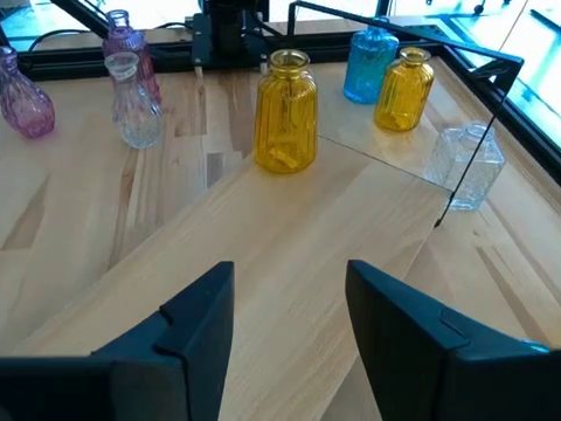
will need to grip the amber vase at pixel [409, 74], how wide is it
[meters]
0.057 m
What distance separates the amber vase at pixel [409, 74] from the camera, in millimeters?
465 mm
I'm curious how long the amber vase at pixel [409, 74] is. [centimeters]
10.3 cm
